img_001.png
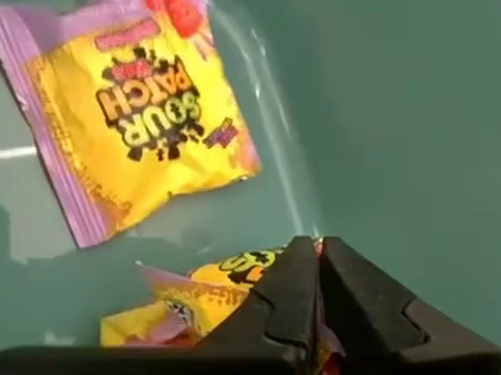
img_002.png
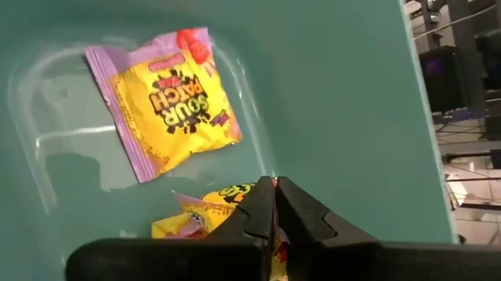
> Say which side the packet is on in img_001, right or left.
left
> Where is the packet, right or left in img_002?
left
